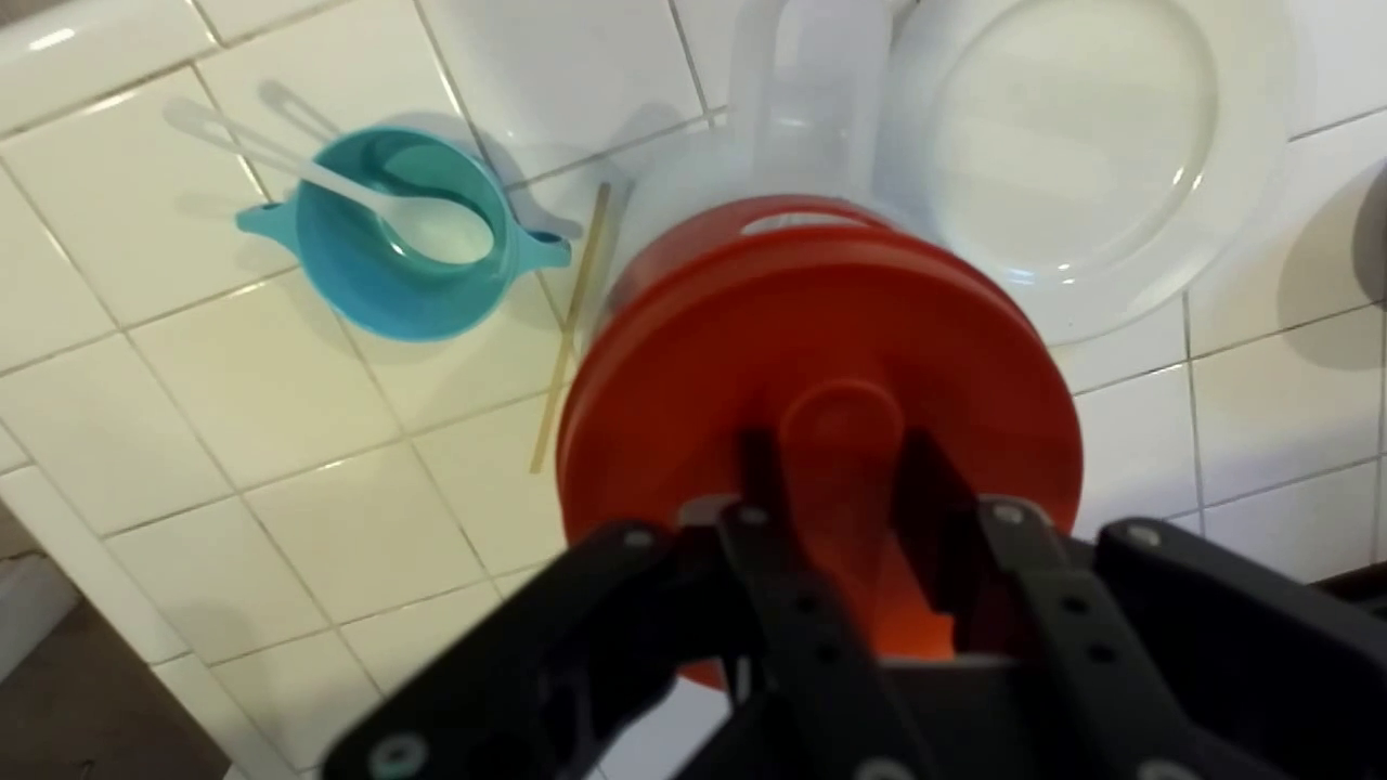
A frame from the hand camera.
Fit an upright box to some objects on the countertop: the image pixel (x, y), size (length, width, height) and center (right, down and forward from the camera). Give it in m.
blue bowl: [352, 258]; [0.101, 0.099, 0.064]; [-0.128, -0.081, 0.380] m

